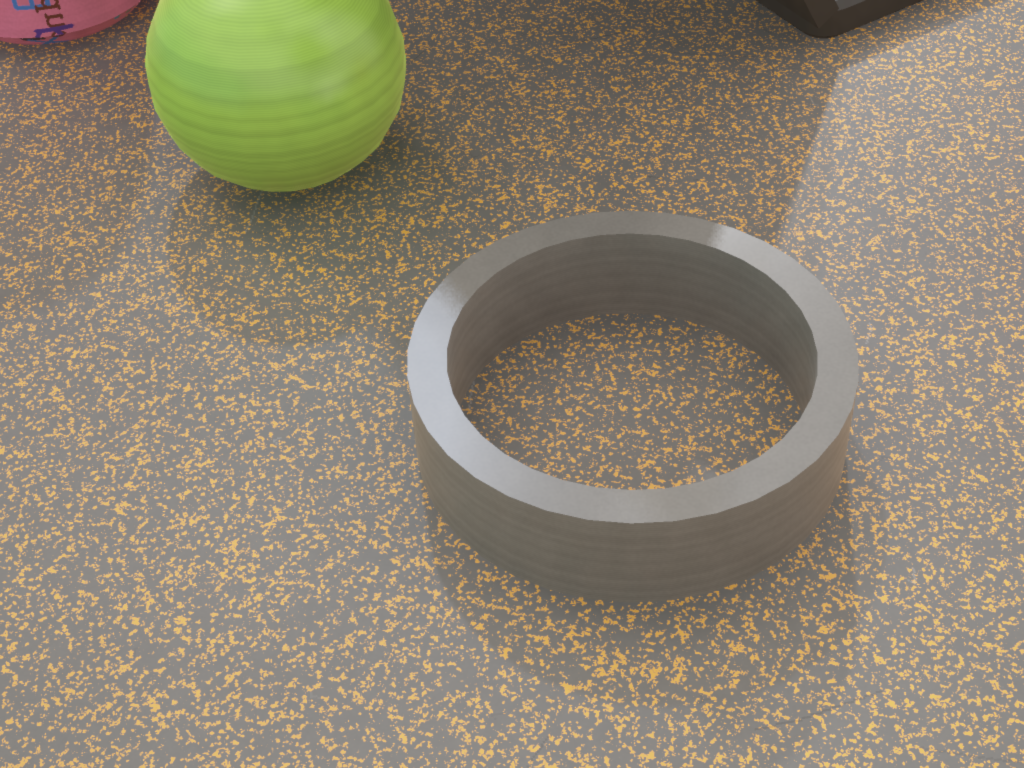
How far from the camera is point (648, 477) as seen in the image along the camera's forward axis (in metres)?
0.323

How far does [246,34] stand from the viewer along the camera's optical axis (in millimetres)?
354

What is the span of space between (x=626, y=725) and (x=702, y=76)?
212 millimetres

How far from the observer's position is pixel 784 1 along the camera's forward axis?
17.14 inches

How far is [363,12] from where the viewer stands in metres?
0.366

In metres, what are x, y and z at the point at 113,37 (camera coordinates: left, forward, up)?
(0.118, 0.454, 0.103)

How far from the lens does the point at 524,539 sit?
295mm

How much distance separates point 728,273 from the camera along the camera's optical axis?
1.115ft

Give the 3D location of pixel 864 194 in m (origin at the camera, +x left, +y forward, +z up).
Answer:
(-0.089, 0.387, 0.048)

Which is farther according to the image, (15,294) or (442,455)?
(15,294)

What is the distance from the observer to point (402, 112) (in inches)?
16.56

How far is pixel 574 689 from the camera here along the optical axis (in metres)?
0.286

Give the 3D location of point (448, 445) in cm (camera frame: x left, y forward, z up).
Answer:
(1.2, 29.8, -1.2)

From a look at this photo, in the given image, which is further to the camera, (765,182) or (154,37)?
(765,182)

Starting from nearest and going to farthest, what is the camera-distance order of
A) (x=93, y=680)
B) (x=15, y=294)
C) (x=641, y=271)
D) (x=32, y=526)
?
(x=93, y=680)
(x=32, y=526)
(x=641, y=271)
(x=15, y=294)

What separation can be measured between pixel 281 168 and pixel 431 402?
94 millimetres

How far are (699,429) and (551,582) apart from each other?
2.12 inches

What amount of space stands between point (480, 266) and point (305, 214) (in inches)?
2.87

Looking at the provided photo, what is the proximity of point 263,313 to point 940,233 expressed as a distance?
0.543 feet

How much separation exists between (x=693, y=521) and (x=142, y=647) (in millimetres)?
109

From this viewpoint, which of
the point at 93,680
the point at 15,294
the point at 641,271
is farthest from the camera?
the point at 15,294

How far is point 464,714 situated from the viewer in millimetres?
283

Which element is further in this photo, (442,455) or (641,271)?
(641,271)
